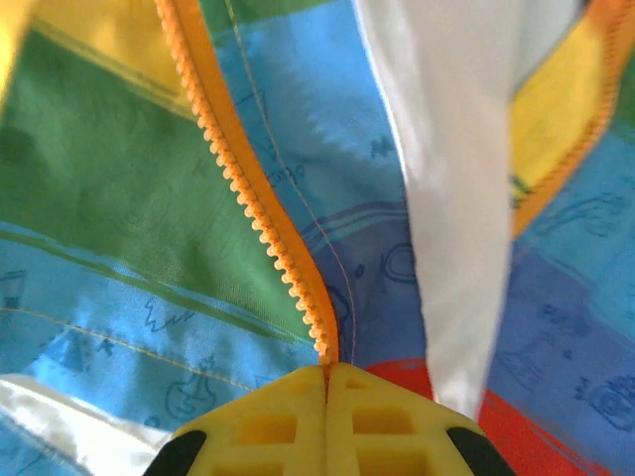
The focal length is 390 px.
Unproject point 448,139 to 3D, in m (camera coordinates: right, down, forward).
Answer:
(0.039, -0.030, 0.116)

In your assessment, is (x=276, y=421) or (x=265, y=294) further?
(x=265, y=294)

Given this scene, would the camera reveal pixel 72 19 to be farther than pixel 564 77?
No

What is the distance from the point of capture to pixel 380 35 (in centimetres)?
10.9

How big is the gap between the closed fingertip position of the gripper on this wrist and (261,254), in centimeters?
4.8

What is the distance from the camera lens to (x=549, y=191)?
13.2cm

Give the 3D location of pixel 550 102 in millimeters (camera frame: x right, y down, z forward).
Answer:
(76, -45, 126)

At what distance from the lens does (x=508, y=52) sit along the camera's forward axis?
0.12 metres

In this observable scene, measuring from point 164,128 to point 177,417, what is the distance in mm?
91

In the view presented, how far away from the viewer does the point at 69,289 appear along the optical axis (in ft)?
0.37

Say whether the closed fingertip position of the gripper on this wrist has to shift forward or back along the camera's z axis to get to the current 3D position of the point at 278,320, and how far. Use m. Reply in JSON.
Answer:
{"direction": "forward", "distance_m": 0.037}

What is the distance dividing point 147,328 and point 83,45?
0.268 feet

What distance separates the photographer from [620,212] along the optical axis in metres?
0.14

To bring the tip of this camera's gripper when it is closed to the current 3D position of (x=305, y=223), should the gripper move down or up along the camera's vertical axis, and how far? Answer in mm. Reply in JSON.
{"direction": "up", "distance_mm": 40}

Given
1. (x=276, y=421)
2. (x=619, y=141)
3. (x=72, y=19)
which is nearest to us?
(x=276, y=421)

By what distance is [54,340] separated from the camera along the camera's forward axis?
11.6 centimetres

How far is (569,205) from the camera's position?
0.457 ft

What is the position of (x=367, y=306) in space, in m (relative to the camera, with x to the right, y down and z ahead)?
(0.015, 0.022, 0.125)

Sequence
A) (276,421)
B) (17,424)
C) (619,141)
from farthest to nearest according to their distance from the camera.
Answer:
(619,141), (17,424), (276,421)

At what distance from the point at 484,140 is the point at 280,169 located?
6.4 centimetres

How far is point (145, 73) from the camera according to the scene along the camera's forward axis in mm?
103

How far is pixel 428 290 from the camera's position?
126 mm

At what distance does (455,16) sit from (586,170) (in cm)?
7.3

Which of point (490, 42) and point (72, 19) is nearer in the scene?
point (72, 19)

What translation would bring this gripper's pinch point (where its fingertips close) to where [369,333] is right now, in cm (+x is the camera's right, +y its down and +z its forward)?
(1.5, -0.4, 3.4)

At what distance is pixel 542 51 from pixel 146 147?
12.6 cm

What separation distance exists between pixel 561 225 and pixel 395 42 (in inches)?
3.53
